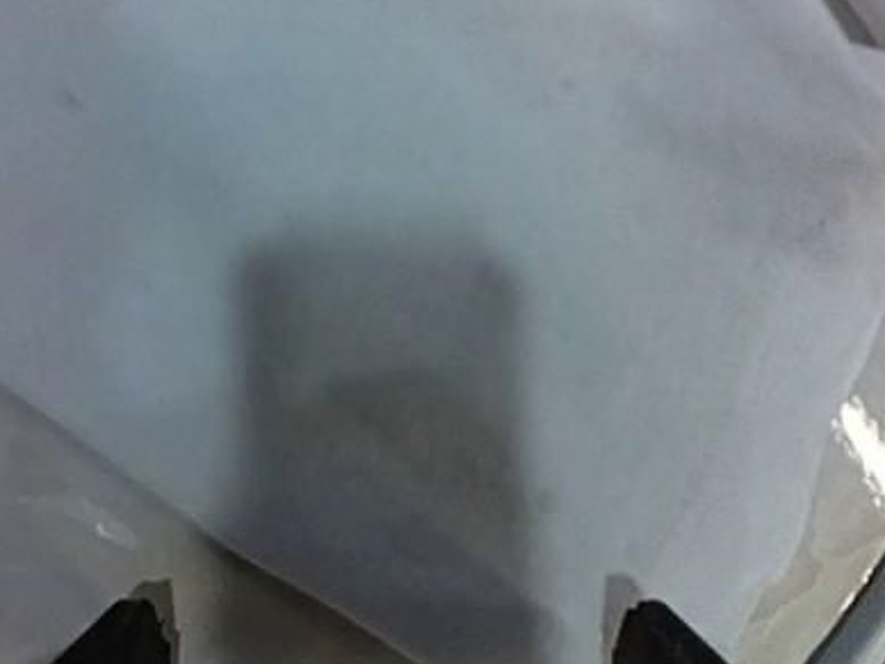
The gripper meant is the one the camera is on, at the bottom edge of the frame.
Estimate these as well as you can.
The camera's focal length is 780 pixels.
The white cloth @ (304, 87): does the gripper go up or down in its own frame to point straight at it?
Move up.
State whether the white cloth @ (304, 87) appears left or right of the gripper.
Left, as far as I can tell.
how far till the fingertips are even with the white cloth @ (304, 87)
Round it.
Estimated 4 cm.
